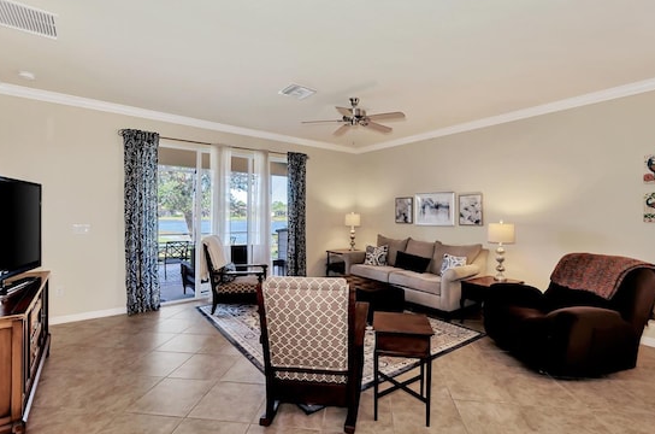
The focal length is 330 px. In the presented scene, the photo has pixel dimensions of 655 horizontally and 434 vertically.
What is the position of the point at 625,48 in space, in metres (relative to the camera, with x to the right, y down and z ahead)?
(2.63, -1.48, 2.82)

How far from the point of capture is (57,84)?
152 inches

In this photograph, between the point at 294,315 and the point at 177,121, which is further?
the point at 177,121

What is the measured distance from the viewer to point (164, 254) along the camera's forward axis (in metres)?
6.21

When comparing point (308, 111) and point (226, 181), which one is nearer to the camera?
point (308, 111)

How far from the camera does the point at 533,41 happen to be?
2.73m

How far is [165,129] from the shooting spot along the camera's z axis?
495 cm

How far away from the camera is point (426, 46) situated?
2.83 m

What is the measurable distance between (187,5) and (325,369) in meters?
2.68

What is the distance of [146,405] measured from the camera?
8.06 ft

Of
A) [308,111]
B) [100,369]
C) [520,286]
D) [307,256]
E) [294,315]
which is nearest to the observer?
[294,315]

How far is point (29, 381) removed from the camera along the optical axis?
7.41 ft

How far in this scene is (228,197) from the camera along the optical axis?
18.2 feet

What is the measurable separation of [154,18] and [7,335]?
2290 mm

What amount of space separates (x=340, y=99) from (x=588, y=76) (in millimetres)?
2697

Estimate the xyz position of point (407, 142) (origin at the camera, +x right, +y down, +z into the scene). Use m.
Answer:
(1.51, -1.40, 6.15)

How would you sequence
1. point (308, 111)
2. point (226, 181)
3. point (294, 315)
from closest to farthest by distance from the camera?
point (294, 315) < point (308, 111) < point (226, 181)

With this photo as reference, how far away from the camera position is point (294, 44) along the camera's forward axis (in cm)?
283

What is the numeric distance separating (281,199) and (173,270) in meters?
3.13

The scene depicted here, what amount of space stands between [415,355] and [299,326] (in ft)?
2.62

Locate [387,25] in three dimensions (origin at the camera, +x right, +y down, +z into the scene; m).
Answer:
(0.47, -1.49, 2.54)

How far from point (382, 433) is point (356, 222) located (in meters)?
4.72

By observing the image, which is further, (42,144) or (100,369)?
(42,144)
